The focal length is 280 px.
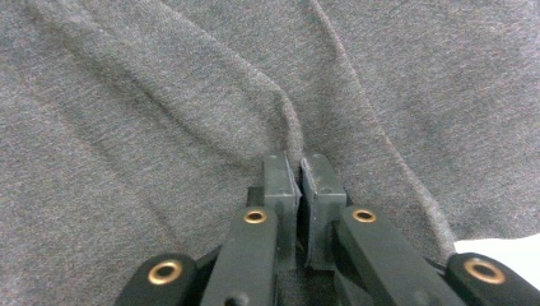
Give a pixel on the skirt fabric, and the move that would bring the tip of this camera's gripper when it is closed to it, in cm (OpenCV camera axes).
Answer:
(191, 96), offset (-4.4, -3.3, 0.8)

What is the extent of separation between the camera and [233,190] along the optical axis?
12.2 centimetres

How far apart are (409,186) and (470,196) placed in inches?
1.22

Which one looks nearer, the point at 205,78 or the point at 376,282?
the point at 376,282

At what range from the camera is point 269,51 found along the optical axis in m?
0.14

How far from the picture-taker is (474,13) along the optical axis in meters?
0.14

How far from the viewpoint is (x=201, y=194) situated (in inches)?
4.74

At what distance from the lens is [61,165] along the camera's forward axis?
11.7 cm

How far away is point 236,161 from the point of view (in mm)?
122

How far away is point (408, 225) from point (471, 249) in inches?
1.41

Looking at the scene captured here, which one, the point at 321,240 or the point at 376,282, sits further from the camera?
the point at 321,240

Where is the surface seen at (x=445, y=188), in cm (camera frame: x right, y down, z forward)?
(7.9, 1.6, 12.4)

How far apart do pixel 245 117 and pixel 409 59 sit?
0.297 ft

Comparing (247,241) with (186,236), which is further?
(186,236)

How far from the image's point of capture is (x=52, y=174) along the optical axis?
0.378ft

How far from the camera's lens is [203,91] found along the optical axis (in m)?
0.12

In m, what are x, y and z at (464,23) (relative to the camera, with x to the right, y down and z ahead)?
(0.101, -0.068, 0.143)

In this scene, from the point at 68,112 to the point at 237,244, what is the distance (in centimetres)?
11.0
